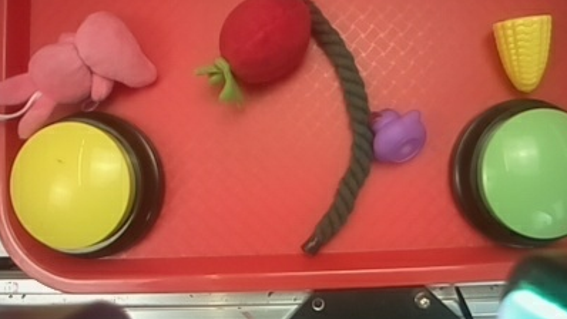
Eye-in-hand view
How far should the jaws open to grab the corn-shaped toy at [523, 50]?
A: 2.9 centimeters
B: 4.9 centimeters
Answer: A
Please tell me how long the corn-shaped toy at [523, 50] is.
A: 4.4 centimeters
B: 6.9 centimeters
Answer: A
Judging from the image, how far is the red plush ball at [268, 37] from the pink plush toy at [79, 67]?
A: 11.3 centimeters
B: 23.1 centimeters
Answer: A
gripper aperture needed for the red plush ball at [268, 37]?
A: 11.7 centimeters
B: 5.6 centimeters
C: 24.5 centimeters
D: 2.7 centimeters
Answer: B
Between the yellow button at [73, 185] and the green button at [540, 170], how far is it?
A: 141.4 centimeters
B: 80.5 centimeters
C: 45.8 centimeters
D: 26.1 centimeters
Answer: D
